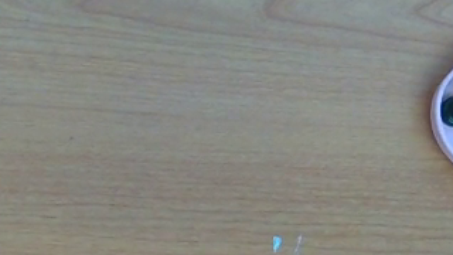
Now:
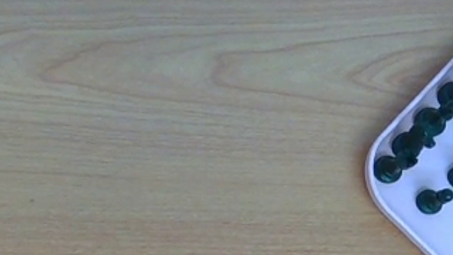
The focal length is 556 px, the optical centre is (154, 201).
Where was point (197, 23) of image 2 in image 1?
out of view
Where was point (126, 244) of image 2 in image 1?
[170, 186]
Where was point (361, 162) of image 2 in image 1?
[427, 103]
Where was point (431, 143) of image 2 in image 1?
out of view
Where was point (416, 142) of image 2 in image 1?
out of view
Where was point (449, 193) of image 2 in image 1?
out of view
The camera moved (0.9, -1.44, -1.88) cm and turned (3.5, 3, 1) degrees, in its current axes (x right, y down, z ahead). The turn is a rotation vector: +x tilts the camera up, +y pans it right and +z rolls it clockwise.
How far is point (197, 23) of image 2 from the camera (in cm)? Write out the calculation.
In image 1: out of view, so can't triangulate
Estimated depth ≈ 35.4 cm
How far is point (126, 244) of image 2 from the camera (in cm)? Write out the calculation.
In image 1: (170, 186)
Lens distortion: small
Without the rotation = (170, 186) rotated by (-3.5, -3, -1) degrees = (141, 220)
Shift in y = 220 − 244 = -24 px
Pixels from centre = 220 − 201 = 19 px
Depth = (focal length × move down − pixels from centre × move ahead) ÷ shift = (556 × (-1.44) − 19 × (-1.88)) ÷ (-24) = (-800.64 − (-35.72)) ÷ (-24) = -764.92 ÷ (-24) = 31.9 cm
